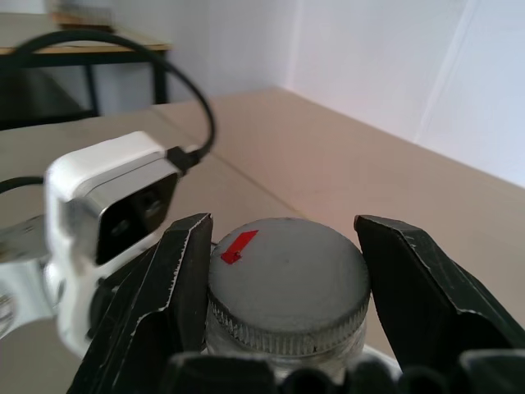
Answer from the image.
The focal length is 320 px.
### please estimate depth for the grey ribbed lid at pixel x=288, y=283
Looking through the camera, the grey ribbed lid at pixel x=288, y=283 is about 85 millimetres away.

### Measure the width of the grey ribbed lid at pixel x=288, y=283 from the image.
The grey ribbed lid at pixel x=288, y=283 is approximately 42 millimetres in width.

